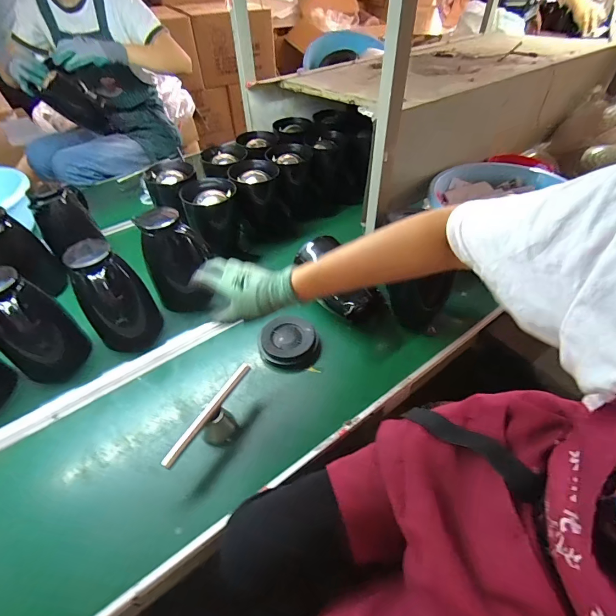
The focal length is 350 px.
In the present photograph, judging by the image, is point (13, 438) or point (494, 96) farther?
point (494, 96)

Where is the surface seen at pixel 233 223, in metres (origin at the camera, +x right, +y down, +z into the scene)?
(-0.197, -0.223, 0.933)

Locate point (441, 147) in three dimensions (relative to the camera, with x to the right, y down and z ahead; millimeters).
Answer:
(453, -542, 1192)

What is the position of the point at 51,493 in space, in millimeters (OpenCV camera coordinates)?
(-411, 297, 563)

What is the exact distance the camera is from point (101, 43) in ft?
3.301

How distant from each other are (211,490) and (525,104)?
140.8cm

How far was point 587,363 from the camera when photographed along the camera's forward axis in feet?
0.880

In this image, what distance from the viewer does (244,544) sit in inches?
18.27

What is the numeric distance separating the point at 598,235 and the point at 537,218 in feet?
0.185

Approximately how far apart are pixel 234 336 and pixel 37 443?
0.383 metres

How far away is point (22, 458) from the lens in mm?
599

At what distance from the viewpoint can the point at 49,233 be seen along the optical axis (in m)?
0.870

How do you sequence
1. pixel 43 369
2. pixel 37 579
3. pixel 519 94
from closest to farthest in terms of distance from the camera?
1. pixel 37 579
2. pixel 43 369
3. pixel 519 94

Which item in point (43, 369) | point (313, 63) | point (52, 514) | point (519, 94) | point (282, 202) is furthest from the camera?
point (313, 63)

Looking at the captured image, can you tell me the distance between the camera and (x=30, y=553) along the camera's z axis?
51.4cm

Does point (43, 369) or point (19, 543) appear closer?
point (19, 543)

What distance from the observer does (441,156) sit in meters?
1.234

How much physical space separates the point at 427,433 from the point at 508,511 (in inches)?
5.27

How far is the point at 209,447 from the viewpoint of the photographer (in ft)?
1.964

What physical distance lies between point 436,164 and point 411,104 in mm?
570

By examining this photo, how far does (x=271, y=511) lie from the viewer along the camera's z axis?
1.626 feet

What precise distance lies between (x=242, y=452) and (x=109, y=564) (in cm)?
23.0

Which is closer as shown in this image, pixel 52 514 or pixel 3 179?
pixel 52 514
